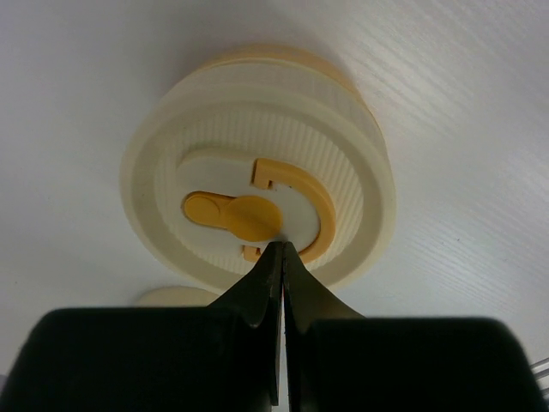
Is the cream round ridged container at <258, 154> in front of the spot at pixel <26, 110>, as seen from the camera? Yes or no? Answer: yes
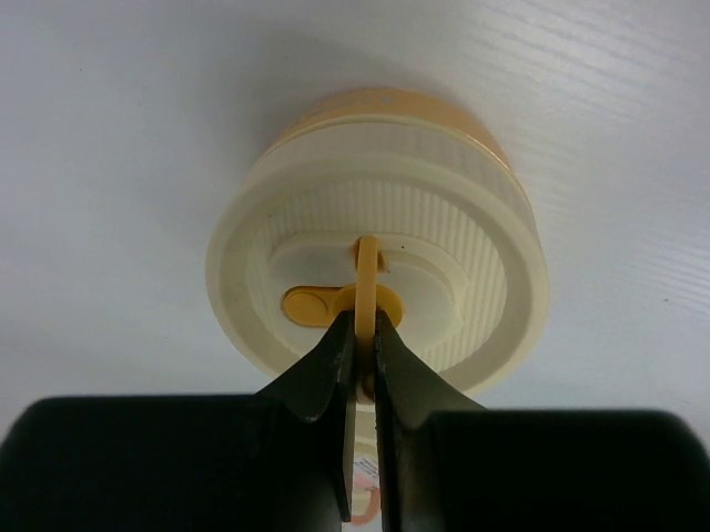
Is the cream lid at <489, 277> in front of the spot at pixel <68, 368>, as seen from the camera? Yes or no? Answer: yes
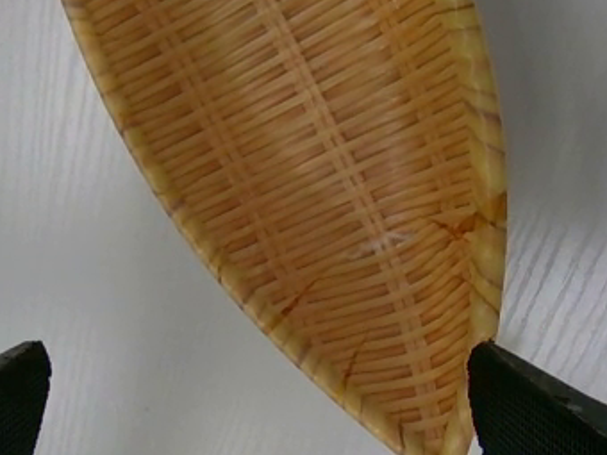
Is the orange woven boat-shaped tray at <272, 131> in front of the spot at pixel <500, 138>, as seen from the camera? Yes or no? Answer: no
